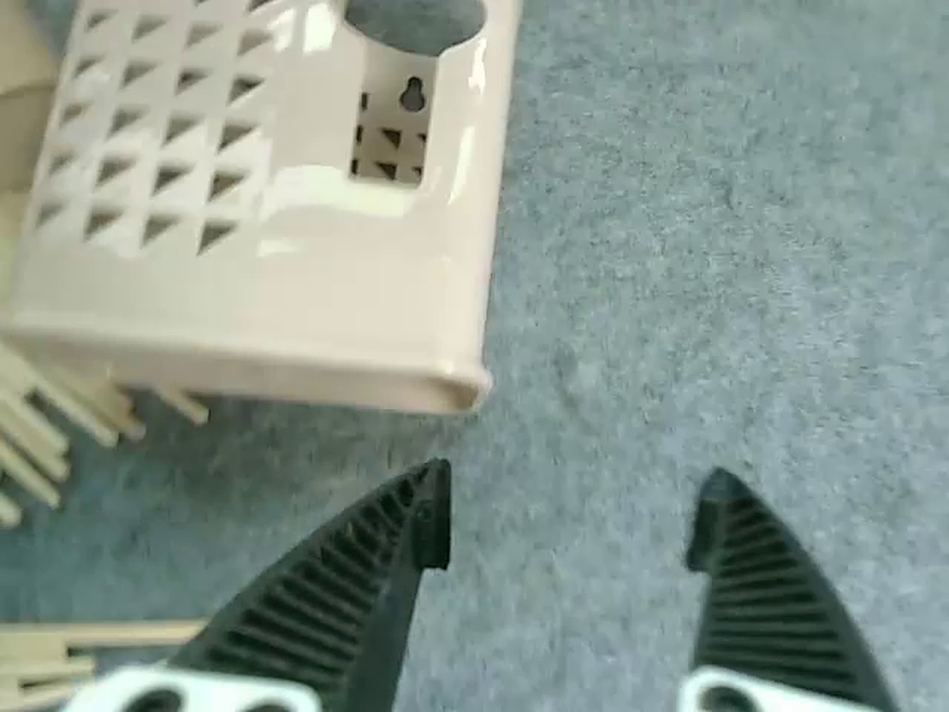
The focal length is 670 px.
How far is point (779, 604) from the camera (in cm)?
8.9
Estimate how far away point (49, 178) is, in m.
0.193
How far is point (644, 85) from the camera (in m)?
0.297
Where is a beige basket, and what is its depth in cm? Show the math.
Pixel: (282, 193)
Opposite edges: (36, 171), (497, 209)
Apparent size = √((497 - 36)² + (209 - 171)²) = 463 px
True size ≈ 13.5 cm
Depth = focal length · true size / apparent size = 670 · 13.5 / 463 = 19.5 cm
